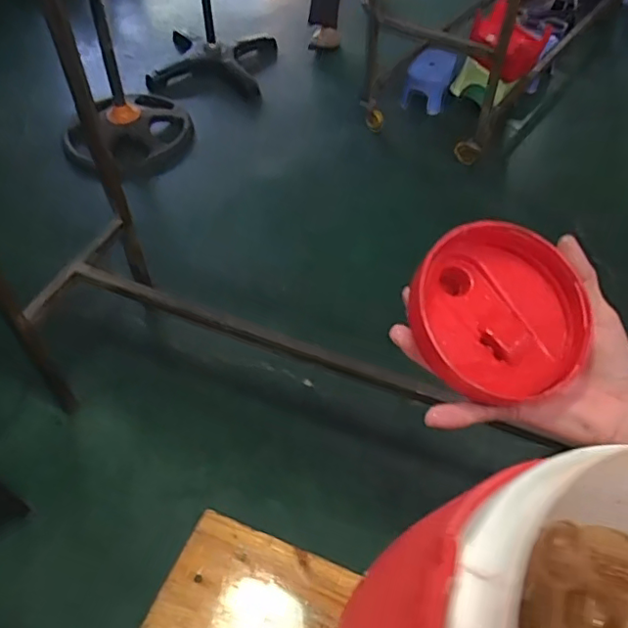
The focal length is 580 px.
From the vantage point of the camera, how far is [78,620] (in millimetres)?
1232

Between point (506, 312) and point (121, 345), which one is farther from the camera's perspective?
point (121, 345)

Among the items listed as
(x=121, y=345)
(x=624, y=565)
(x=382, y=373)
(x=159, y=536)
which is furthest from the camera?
(x=121, y=345)

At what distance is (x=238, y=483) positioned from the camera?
1.421m

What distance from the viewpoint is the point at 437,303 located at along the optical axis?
13.98 inches

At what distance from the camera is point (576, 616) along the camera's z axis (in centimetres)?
18.1

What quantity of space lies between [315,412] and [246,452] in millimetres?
197

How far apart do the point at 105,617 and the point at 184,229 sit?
3.759 ft

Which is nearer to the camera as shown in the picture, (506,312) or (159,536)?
(506,312)

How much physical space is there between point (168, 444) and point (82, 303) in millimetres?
488

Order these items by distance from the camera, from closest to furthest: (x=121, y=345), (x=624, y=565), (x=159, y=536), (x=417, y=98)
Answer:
(x=624, y=565)
(x=159, y=536)
(x=121, y=345)
(x=417, y=98)

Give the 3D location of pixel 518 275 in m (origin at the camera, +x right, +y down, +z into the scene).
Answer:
(0.130, -0.024, 0.368)

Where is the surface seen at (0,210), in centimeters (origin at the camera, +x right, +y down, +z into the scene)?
(-113.4, -37.3, 210.4)

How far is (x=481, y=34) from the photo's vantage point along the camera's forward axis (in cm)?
202.1

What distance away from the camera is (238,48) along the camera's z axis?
2547 millimetres

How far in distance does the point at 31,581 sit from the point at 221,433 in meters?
0.507

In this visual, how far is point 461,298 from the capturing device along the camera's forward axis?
1.189ft

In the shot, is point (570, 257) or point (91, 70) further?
point (91, 70)

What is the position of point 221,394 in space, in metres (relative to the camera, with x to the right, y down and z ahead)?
(-0.236, 0.206, 1.485)

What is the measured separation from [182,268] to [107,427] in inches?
21.13

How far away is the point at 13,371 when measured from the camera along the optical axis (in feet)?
5.145

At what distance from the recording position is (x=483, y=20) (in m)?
2.020

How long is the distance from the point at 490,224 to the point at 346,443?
45.57 inches
